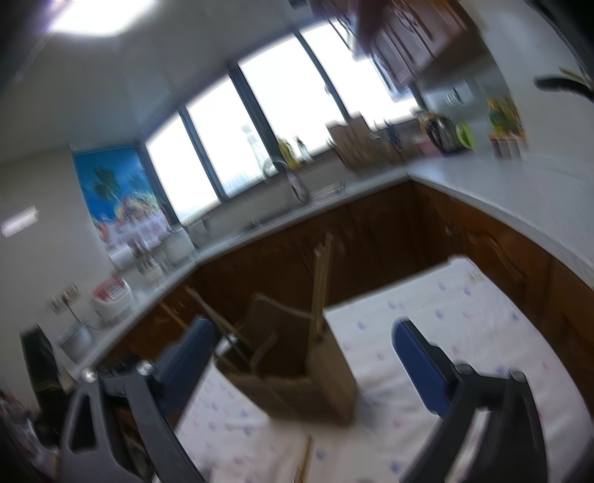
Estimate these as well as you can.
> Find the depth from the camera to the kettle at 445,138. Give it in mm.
963
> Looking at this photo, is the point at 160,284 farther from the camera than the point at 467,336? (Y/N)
Y
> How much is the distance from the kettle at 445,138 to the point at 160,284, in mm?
1916
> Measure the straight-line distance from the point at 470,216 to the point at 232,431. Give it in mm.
728
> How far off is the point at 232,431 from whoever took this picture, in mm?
282
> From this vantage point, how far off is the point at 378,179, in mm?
1135
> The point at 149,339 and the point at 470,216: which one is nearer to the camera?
point at 470,216
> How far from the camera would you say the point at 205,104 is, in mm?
1695
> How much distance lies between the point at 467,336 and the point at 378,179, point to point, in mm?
1038
